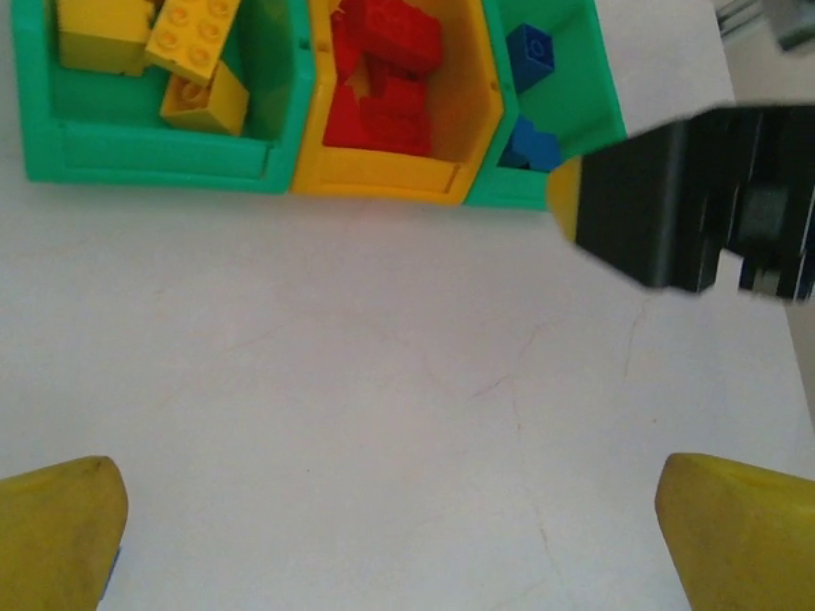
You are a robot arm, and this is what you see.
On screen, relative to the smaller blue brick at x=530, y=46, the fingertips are lower.
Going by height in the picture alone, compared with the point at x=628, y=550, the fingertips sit higher.
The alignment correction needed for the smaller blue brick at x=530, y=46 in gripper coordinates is 11.0 cm right and 6.0 cm up.
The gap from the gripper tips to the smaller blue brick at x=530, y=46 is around 39.6 cm.
